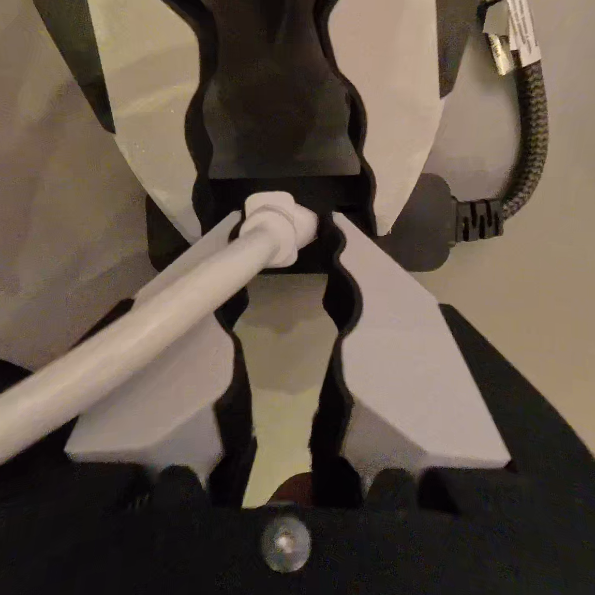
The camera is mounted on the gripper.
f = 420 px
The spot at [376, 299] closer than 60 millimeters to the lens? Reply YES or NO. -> NO.
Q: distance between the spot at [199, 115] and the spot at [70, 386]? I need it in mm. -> 93
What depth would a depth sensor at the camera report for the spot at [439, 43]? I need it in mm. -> 100
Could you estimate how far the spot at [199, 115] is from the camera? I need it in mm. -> 124
